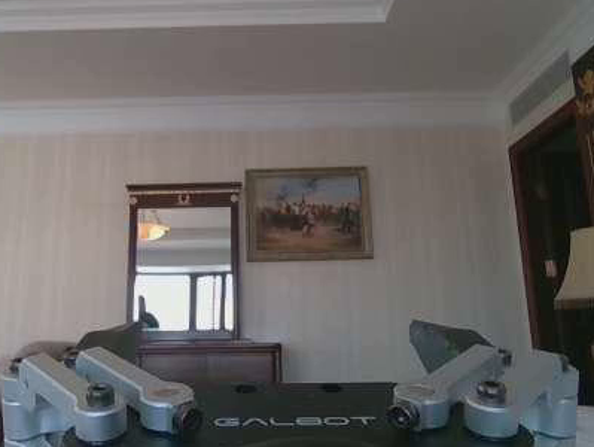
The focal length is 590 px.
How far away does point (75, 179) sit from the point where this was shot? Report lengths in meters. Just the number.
3.82
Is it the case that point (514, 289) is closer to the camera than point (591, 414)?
Nope.
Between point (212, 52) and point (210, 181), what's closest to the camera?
point (212, 52)
